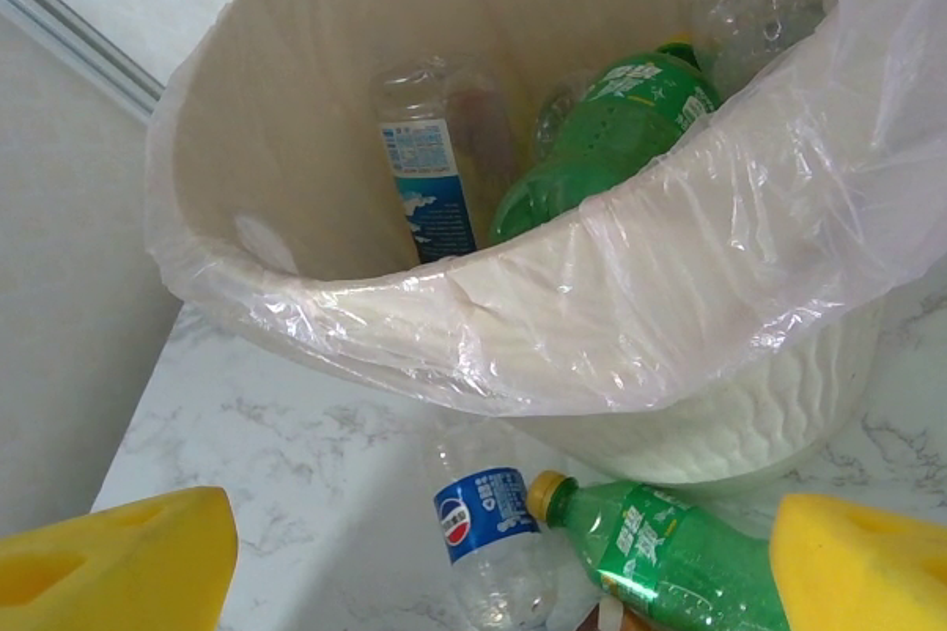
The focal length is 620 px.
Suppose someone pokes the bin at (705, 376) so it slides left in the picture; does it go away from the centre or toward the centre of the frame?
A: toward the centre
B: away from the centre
A
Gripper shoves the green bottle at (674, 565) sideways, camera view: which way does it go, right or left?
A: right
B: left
A
